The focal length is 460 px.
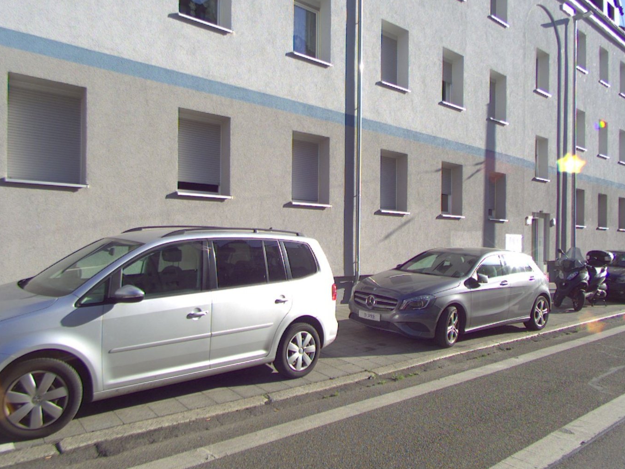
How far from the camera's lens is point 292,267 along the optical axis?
5.20 meters

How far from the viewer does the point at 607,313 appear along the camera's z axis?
1058cm

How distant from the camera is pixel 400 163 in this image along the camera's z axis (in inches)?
480

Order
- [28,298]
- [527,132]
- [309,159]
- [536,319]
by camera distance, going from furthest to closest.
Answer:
[527,132]
[309,159]
[536,319]
[28,298]

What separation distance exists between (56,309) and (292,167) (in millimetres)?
6875

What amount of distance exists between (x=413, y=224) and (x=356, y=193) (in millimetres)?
2185

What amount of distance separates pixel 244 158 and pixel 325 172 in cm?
222

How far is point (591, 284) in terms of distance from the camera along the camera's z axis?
1131 cm

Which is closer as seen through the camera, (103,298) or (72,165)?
(103,298)

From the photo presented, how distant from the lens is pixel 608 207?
69.0 ft

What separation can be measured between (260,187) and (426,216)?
5336 mm

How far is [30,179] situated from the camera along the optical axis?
269 inches

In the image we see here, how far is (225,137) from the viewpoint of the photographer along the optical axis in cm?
883

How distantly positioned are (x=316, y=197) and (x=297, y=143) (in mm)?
1247

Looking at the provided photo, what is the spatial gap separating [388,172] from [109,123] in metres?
7.12

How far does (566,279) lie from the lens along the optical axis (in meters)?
11.2

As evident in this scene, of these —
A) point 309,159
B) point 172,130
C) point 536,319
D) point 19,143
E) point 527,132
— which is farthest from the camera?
point 527,132

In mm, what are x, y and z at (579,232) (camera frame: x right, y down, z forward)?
(10529, -61, 18598)

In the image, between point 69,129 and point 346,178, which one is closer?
point 69,129

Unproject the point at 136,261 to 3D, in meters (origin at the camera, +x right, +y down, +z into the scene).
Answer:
(-1.61, 0.24, 4.15)

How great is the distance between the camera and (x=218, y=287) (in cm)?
450

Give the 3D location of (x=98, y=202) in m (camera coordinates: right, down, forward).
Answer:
(-3.36, -0.49, 7.12)

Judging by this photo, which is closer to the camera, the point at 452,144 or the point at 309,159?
the point at 309,159
